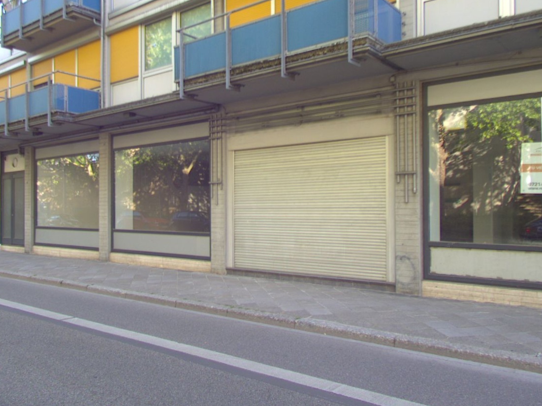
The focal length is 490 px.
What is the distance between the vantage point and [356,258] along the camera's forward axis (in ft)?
29.1

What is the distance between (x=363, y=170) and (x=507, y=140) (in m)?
6.24

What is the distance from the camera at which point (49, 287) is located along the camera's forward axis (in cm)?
997

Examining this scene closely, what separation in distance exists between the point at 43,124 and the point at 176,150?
139 inches

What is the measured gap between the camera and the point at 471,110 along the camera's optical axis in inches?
332

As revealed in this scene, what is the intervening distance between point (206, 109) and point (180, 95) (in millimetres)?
960

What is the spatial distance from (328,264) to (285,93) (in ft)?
10.6

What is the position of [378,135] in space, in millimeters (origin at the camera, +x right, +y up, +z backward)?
(1793, 1112, -8654)

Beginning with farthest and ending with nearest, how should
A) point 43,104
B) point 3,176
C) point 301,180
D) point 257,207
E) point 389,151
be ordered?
point 3,176, point 43,104, point 257,207, point 301,180, point 389,151

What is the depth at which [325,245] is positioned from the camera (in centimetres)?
919

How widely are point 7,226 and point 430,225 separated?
13927 mm

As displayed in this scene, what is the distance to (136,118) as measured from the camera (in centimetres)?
1156

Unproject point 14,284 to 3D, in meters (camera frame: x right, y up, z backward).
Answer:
(-5.57, -1.74, -10.05)

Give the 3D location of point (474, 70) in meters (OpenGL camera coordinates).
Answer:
(3.02, 1.94, -7.87)

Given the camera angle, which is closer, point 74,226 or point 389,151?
point 389,151

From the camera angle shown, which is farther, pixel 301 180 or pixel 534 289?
pixel 301 180

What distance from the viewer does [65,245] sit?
13824 millimetres

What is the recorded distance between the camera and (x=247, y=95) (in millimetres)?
9749

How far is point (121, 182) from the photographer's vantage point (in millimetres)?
12875

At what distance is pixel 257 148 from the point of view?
10.0 m

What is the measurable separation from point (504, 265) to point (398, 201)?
5.66ft

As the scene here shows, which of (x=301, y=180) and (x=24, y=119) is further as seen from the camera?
(x=24, y=119)

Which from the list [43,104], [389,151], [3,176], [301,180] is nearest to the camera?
[389,151]
